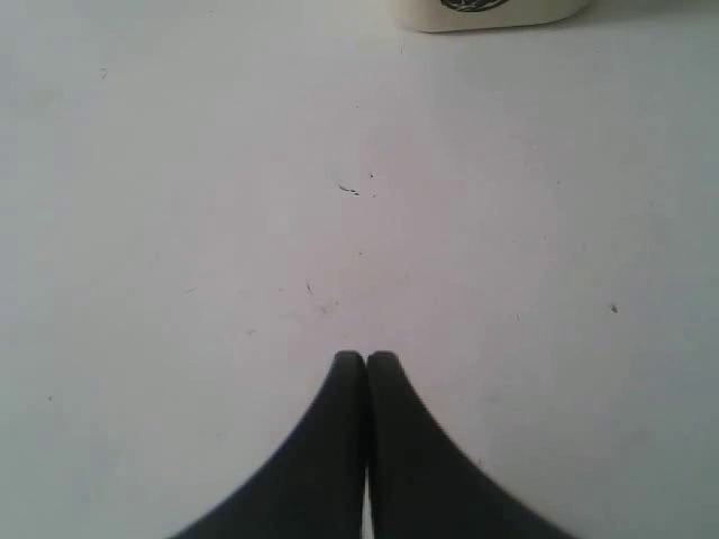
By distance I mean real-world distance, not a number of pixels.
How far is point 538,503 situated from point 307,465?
0.491 feet

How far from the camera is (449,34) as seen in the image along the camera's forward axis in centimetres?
40.3

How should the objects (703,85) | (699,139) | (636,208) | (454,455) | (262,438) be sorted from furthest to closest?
(703,85) → (699,139) → (636,208) → (262,438) → (454,455)

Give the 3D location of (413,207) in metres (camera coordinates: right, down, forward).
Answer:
(0.030, -0.020, 0.295)

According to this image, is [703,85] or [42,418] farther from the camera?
[703,85]

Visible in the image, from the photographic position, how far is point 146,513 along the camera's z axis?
209mm

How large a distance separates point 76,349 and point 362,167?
0.175 meters

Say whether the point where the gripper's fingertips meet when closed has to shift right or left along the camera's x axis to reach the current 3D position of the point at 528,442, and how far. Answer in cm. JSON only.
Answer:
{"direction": "right", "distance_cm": 6.2}

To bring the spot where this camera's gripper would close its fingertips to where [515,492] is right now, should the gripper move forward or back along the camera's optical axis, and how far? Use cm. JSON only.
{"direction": "forward", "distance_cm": 7.7}

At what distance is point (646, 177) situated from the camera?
286mm

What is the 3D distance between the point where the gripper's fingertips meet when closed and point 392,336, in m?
0.126

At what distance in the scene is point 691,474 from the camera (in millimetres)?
192

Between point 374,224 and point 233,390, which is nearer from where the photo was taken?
point 233,390

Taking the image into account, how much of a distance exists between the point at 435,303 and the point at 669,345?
0.311 feet

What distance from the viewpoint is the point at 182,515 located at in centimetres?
20.7

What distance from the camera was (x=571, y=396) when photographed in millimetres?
216

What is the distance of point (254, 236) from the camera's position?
29.7 cm

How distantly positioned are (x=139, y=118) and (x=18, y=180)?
0.086 metres

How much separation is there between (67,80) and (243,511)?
1.500 ft

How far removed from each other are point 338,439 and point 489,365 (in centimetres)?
16.0

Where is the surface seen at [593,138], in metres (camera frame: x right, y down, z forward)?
(0.132, -0.059, 0.311)

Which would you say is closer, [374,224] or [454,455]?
[454,455]

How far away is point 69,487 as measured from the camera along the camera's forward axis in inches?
8.66

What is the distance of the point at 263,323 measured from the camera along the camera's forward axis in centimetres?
25.8

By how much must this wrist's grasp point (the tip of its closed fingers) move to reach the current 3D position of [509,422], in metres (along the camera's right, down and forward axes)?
(0.056, 0.036, 0.093)

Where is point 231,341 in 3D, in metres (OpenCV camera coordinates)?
(-0.058, 0.045, 0.254)

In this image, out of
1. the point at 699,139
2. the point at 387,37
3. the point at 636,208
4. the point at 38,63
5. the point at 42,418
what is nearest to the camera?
the point at 42,418
